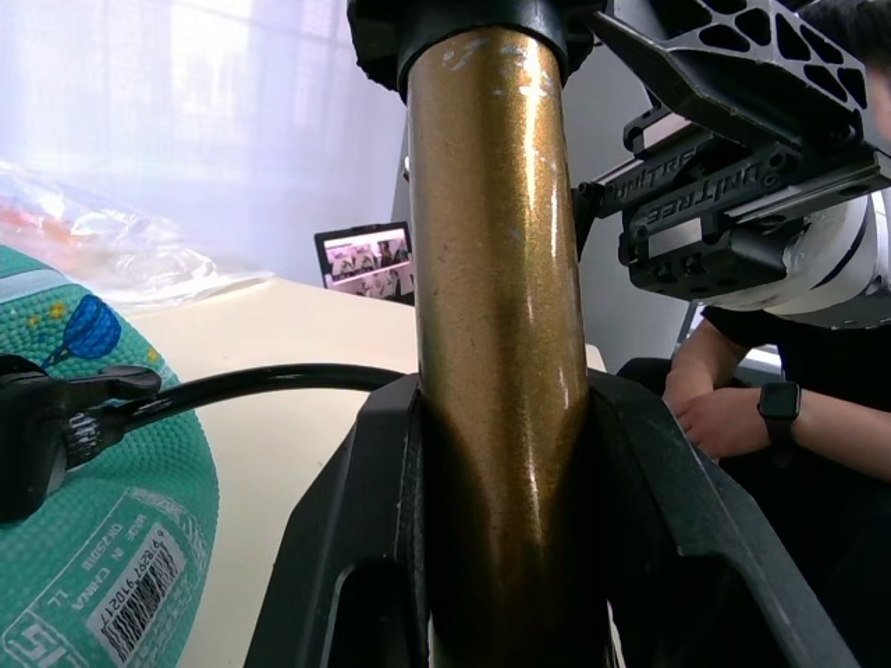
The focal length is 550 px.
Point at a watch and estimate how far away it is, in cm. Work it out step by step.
Pixel: (781, 397)
Edges: (772, 450), (782, 384)
Span in the image = sqrt((782 - 772)^2 + (450 - 384)^2) = 67 px
Actual span: about 8.3 cm
Distance from the camera = focal length * actual span / span in the image = 550 * 8.3 / 67 = 68.1 cm
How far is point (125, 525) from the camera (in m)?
0.131
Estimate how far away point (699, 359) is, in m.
0.840
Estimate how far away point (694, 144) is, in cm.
15.1
